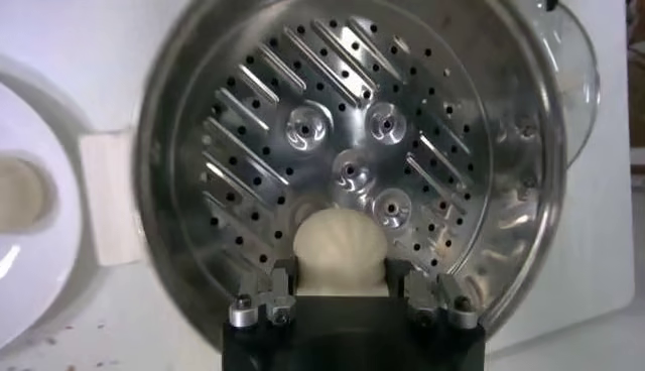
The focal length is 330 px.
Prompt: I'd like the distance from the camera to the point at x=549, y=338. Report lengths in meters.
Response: 0.510 m.

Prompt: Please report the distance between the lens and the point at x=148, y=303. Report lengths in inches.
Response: 14.7 in.

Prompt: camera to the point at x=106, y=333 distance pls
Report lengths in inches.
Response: 14.3 in.

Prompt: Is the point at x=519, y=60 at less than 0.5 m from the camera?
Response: Yes.

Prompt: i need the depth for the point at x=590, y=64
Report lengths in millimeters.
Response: 505 mm.

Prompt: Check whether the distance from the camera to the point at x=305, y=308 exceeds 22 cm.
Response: No.

